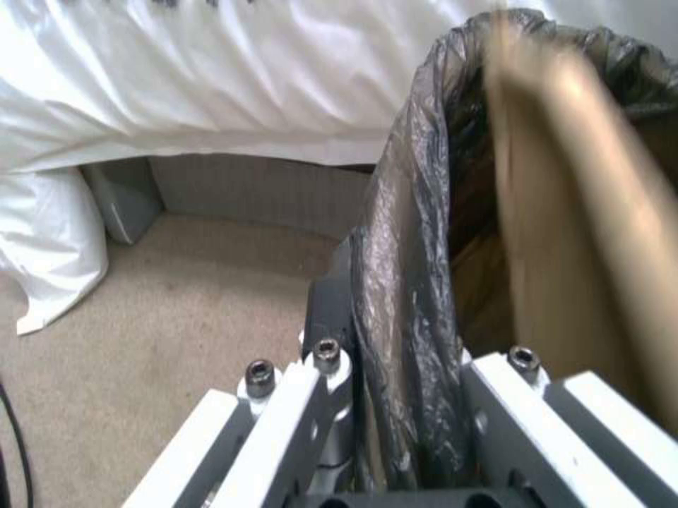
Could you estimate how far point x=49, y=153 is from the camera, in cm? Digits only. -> 57.5
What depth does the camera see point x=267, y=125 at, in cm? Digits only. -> 50.3
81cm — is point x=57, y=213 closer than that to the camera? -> Yes
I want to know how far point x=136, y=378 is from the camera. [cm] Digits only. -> 58.2
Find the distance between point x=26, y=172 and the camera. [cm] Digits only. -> 58.2
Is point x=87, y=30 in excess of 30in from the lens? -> No
